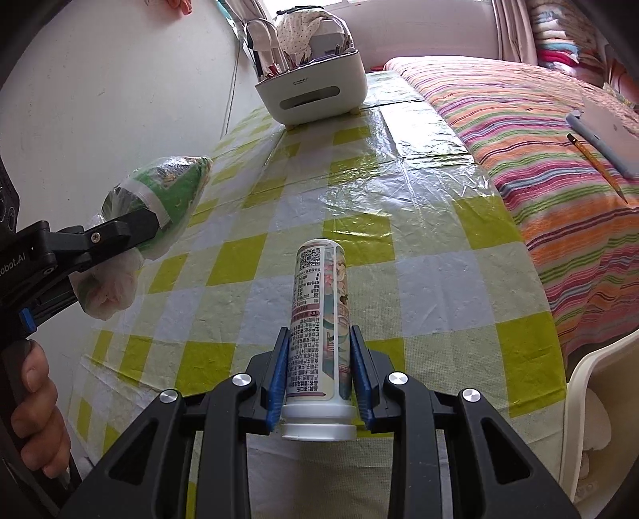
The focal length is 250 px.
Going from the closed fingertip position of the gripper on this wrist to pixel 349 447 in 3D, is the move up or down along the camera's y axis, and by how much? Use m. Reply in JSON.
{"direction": "down", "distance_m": 0.053}

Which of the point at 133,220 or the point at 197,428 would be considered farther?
the point at 133,220

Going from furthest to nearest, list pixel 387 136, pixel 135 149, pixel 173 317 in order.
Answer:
pixel 135 149 → pixel 387 136 → pixel 173 317

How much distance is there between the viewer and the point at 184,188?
13.0 centimetres

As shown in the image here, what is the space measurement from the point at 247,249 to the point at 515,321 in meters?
0.226

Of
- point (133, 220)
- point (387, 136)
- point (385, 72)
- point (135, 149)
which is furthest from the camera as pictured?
point (385, 72)

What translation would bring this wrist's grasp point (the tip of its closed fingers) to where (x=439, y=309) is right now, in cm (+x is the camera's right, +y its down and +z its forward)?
(7.0, -1.4, 0.3)

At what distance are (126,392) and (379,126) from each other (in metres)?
0.469

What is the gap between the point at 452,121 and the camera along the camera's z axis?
30.5cm

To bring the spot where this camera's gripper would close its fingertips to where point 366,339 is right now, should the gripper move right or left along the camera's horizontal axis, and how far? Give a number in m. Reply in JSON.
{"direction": "right", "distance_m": 0.026}

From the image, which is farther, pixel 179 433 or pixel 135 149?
pixel 135 149

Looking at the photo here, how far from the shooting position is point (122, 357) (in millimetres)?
200

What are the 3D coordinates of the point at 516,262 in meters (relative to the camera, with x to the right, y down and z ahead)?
(0.134, -0.007, 0.127)

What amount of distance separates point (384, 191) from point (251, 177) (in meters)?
0.213

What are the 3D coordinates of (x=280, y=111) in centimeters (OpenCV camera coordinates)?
(-7.5, -30.1, 38.7)

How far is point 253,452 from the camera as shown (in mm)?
112

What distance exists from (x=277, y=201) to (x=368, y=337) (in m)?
0.190

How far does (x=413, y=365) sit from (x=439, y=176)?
179 mm

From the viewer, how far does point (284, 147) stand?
14.77 inches

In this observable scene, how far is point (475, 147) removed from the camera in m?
0.245

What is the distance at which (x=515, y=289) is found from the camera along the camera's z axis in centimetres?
11.8

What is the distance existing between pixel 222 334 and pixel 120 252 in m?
0.103

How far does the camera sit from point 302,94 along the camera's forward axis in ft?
1.138

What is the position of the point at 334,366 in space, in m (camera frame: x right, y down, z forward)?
(0.006, 0.038, 0.092)

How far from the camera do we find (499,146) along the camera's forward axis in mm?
217

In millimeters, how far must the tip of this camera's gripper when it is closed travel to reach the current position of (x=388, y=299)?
49

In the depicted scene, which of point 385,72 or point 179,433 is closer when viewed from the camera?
point 179,433
